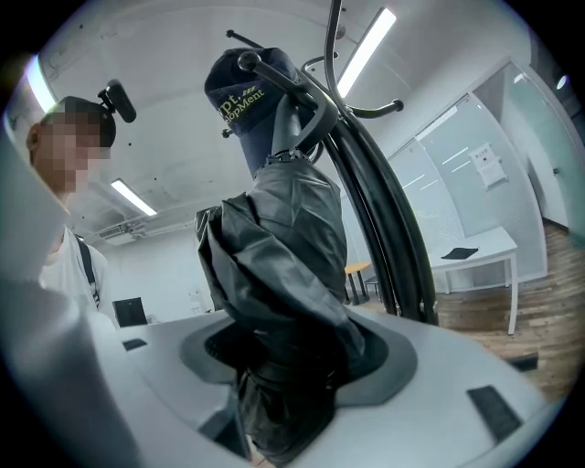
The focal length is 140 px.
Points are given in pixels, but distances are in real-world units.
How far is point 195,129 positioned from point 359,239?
4.141 meters

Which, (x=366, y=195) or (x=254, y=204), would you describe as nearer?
(x=254, y=204)

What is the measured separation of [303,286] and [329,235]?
4.3 cm

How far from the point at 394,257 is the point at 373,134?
125.49 inches

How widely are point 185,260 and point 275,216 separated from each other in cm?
415.8

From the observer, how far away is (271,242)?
8.6cm

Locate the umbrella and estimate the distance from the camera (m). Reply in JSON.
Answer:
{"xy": [282, 257], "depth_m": 0.084}

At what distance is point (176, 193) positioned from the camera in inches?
119.23

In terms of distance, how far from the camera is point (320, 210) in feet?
0.336

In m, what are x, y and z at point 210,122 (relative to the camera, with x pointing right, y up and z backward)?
(-1.490, 2.025, -1.817)

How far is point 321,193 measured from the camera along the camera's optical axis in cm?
10.6

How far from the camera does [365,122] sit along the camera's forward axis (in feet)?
7.060

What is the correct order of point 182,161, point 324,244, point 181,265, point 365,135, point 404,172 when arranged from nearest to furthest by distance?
1. point 324,244
2. point 365,135
3. point 404,172
4. point 182,161
5. point 181,265

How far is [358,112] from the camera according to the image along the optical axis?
5.69 inches

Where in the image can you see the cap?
(240, 96)

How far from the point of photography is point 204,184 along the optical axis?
10.534ft

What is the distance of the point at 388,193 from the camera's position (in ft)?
0.374

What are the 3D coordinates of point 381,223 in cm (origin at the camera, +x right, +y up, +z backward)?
(8.5, 1.2, -12.1)

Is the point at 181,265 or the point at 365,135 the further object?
the point at 181,265
